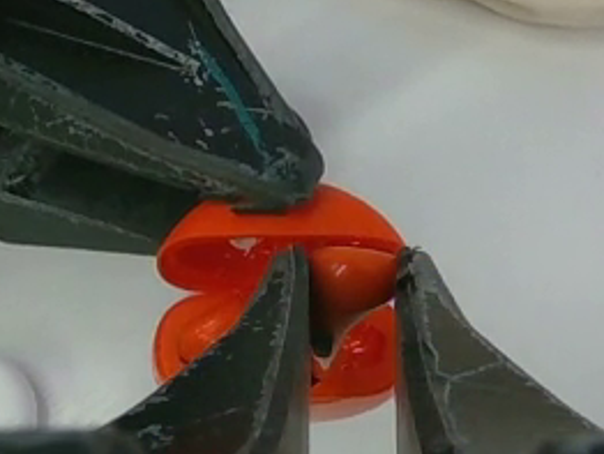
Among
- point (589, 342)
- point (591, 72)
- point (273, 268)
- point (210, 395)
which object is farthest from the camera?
point (591, 72)

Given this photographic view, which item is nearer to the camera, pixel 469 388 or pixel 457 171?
pixel 469 388

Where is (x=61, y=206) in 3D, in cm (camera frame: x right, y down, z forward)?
(-4.9, -0.5, 19.0)

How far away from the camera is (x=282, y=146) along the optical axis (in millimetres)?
165

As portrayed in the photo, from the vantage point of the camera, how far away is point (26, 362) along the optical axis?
35.5cm

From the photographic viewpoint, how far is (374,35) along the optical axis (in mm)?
426

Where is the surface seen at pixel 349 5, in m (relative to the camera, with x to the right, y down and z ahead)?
(0.023, -0.108, 0.432)

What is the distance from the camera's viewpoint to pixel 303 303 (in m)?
0.121

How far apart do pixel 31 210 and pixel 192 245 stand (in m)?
0.047

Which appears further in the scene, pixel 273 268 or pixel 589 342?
pixel 589 342

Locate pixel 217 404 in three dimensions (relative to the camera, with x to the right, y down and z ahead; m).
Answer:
(-0.008, 0.017, 0.087)

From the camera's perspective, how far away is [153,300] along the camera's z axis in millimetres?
368

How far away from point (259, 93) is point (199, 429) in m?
0.101

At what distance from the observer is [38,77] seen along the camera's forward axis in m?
0.159

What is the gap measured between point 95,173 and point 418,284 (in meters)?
0.093

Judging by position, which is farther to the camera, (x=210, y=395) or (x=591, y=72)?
(x=591, y=72)

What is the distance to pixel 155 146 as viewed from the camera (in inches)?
6.37

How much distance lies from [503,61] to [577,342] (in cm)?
14.0

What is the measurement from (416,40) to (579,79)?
82 mm

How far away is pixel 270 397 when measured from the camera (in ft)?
0.291

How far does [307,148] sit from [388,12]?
0.932ft

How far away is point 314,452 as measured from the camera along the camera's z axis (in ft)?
1.142

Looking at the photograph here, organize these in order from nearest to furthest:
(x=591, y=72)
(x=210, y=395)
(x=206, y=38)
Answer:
(x=210, y=395), (x=206, y=38), (x=591, y=72)
